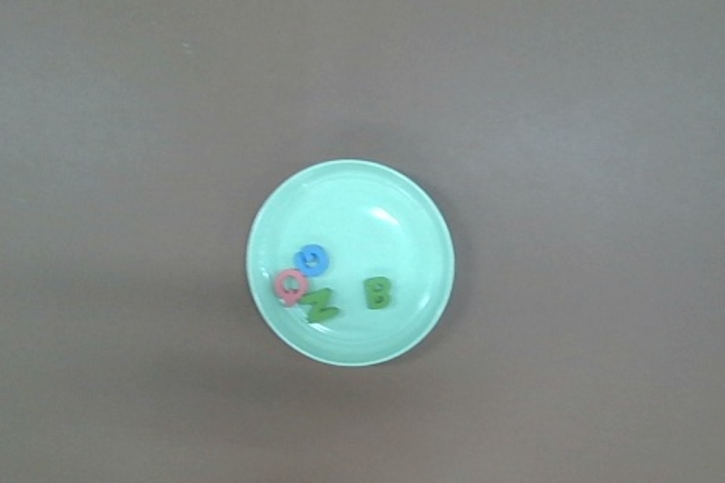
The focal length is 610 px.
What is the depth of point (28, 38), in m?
0.580
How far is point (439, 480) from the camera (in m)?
0.643
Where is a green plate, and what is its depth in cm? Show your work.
Position in the image: (347, 249)
Edges: (277, 189), (424, 336)
Size in the image = √((424 − 277)² + (336 − 189)²) = 208 px
True size ≈ 19.9 cm
Depth = focal length × true size / size in the image = 610 × 19.9 / 208 = 58.4 cm
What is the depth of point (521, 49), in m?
0.566
